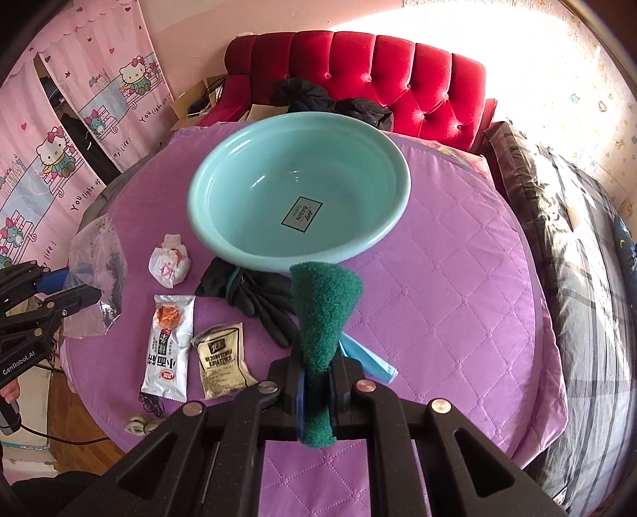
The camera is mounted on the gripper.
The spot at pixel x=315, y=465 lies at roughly 21.2 centimetres from the camera.
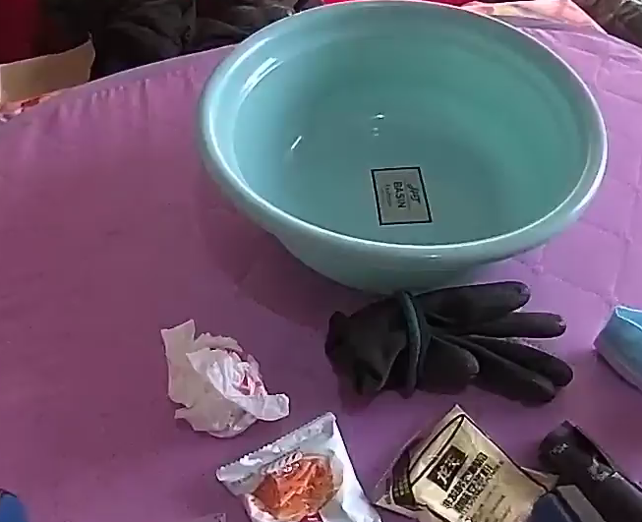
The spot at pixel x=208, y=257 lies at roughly 43.0 centimetres from the camera.
